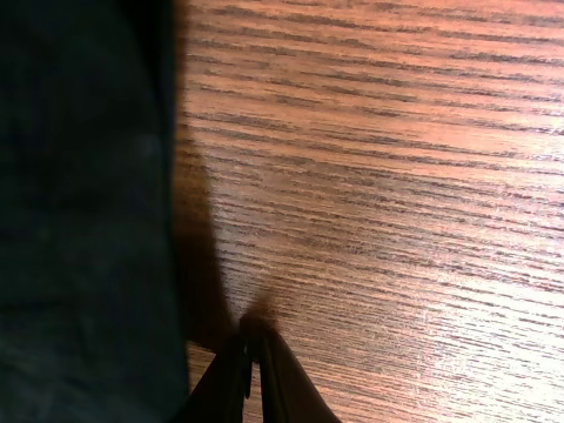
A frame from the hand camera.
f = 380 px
- For the log: distance between the spot at pixel column 150, row 366 and the spot at pixel column 148, row 375 (mm)? Roughly is fine. Tell me briefly.
- 4 millimetres or so.
- How far is the spot at pixel column 195, row 343 from where the picture was taken (mm)? Roughly is fine. Tell me briefly.
- About 99 millimetres from the camera.
- Kindly provide the distance between the spot at pixel column 451, row 237 and the spot at pixel column 142, row 96. I need it in mm. Roughly is fine. Tell me briefly.
- Straight line: 70 millimetres.
- The spot at pixel column 142, row 96 vs the spot at pixel column 148, row 375: is the first one nearer the camera? Answer yes or no.
- yes
- Distance of the spot at pixel column 150, row 366 from the lens (mm)? Roughly is fine. Tell me briefly.
- Depth: 102 millimetres.
- From this vantage point, how far off is the spot at pixel column 470, row 27 (mm)? Roughly is fine. Tell me briefly.
- 68 millimetres or so.
- Has the spot at pixel column 451, row 237 got more than 40 millimetres of space between it and the camera? Answer yes or no.
- yes
- camera to the spot at pixel column 481, row 341 distance pls
I need it in mm. Roughly is fine. Tell me briefly.
- Roughly 90 millimetres.
